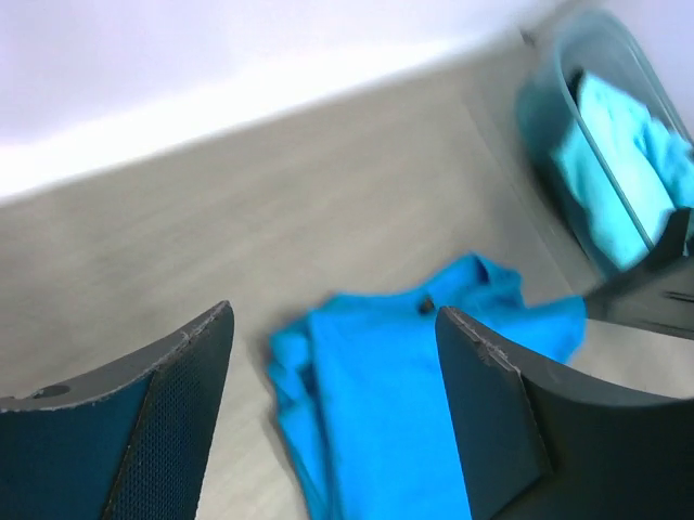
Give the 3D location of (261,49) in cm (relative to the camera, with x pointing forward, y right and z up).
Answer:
(25.4, -5.2, 12.8)

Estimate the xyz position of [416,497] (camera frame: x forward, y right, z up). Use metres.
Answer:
(0.245, 0.040, -0.137)

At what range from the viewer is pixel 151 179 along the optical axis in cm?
24.4

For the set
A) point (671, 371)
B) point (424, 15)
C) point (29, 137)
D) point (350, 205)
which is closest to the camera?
point (29, 137)

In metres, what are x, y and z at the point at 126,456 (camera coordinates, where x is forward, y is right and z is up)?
(0.075, -0.039, -0.034)

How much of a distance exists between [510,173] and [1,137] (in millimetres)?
406

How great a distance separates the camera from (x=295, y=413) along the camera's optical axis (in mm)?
234

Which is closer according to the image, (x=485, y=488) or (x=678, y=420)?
(x=678, y=420)

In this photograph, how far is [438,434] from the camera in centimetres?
26.4

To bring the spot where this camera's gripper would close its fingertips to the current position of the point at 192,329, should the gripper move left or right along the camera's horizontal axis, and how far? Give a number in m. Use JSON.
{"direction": "left", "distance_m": 0.040}

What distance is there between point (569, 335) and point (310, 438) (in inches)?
7.79

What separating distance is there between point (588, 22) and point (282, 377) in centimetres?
52.3

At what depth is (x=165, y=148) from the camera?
0.833 feet

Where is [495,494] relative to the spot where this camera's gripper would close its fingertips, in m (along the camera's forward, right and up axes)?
(-0.052, 0.037, -0.035)

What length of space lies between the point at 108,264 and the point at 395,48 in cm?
28.6

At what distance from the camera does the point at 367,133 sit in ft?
1.130

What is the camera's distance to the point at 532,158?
1.513ft

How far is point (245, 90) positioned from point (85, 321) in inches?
6.68

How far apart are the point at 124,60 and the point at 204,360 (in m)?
0.160

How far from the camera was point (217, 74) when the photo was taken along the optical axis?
0.246 meters

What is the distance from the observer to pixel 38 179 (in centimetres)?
21.4

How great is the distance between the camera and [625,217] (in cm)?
43.1

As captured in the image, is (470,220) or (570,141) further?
(570,141)

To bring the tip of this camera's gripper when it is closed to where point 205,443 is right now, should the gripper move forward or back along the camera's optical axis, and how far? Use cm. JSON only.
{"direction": "back", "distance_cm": 3.1}

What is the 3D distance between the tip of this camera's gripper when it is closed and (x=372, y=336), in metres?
0.105

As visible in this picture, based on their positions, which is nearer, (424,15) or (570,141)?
(424,15)

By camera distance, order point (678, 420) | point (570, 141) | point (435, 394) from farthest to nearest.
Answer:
point (570, 141), point (435, 394), point (678, 420)
